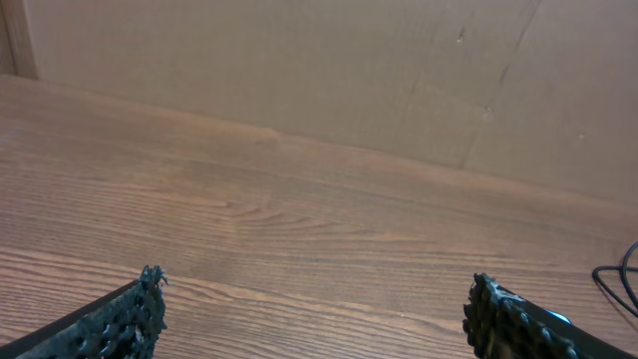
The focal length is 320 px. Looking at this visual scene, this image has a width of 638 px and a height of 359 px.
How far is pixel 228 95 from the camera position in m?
0.591

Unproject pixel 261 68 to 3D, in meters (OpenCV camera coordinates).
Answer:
(-0.102, -0.196, 0.568)

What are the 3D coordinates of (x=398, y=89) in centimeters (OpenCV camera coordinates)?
(14.0, -16.2, 57.9)

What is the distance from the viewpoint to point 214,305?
274 mm

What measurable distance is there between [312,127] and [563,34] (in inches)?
17.63

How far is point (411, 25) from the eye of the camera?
529 mm

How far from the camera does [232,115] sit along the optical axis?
0.609 metres

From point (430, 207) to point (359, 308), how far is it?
239mm

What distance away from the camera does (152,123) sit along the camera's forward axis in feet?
1.766

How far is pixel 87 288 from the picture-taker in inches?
10.33

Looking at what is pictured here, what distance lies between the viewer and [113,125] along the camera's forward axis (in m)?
0.504

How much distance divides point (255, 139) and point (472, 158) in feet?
1.381

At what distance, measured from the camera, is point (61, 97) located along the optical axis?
1.809 ft

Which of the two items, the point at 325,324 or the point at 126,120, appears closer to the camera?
the point at 325,324

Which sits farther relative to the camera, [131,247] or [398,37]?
[398,37]

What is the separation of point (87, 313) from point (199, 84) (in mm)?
578

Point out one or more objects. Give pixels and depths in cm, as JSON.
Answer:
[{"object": "cardboard wall", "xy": [300, 70], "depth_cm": 56.8}]

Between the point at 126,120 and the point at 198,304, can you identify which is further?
the point at 126,120
